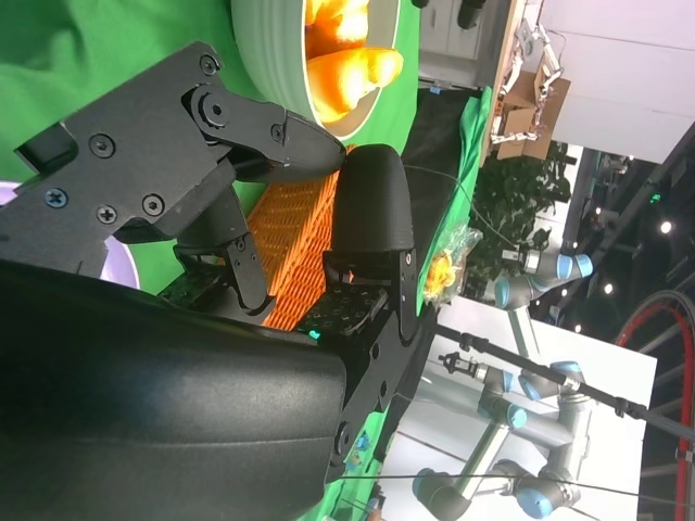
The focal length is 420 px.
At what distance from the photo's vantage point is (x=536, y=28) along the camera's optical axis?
6.607 feet

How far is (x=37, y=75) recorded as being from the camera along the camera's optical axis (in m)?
0.220

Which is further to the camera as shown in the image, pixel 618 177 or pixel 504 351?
pixel 618 177

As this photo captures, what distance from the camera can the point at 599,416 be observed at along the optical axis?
1.743 m

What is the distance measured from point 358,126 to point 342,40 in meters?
0.080

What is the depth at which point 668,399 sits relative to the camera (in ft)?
13.023

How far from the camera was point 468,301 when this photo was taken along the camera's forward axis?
2072 mm

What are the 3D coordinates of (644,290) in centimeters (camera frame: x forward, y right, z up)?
(468.6, 327.4, -34.8)

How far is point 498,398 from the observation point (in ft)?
4.941

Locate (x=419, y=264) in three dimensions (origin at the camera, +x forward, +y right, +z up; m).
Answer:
(1.094, 0.173, -0.013)

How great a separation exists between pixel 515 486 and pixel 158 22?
71.54 inches

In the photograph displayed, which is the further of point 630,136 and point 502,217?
point 502,217

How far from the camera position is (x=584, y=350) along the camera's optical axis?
1971 millimetres

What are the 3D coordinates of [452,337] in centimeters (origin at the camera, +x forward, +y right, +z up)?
(95.7, 22.6, -17.6)

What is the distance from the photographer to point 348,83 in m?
0.375

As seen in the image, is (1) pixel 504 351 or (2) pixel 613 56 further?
(2) pixel 613 56

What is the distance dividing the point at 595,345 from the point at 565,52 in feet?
4.973

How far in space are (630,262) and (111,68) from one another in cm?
612.9

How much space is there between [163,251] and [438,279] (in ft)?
2.993

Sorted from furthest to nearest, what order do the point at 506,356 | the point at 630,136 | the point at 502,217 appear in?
the point at 502,217 → the point at 630,136 → the point at 506,356

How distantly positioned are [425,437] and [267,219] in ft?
5.836

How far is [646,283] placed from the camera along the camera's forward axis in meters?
4.670

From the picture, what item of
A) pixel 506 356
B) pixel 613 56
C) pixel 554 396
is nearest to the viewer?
pixel 506 356
